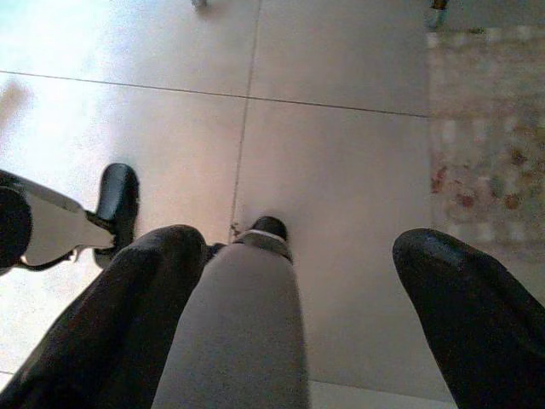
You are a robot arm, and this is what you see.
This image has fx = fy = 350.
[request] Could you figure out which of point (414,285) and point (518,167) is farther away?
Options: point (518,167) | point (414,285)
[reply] point (518,167)
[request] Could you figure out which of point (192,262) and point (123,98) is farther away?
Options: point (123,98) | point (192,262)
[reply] point (123,98)
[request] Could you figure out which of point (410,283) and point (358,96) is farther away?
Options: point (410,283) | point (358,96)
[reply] point (358,96)
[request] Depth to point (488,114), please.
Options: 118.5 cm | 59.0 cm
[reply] 59.0 cm
